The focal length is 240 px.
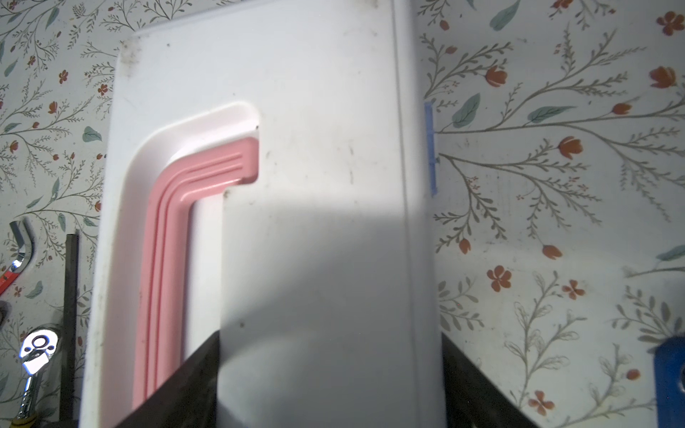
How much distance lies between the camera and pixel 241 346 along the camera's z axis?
8.2 centimetres

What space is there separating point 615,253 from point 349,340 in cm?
21.0

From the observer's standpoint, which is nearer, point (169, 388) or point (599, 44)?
point (169, 388)

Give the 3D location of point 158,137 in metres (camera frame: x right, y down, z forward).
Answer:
(-0.073, -0.028, 0.102)

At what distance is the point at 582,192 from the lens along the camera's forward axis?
17.2cm

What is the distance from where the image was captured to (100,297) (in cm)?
9.7

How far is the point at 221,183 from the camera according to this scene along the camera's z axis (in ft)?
0.320

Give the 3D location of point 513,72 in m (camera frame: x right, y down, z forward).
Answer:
(0.147, -0.102, 0.192)

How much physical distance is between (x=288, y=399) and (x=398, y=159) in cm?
8.0

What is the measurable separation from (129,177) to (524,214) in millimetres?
244

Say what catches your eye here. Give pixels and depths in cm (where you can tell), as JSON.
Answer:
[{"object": "ratchet", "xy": [36, 350]}, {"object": "tool kit", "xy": [315, 111], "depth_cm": 8.5}]

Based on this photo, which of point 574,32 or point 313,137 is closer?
point 313,137

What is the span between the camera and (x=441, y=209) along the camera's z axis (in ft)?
0.629

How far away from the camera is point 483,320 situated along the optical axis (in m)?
0.176

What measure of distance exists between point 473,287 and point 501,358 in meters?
0.048

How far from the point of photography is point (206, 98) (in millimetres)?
97

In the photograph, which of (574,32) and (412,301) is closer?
(412,301)

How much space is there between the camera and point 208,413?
0.080 meters
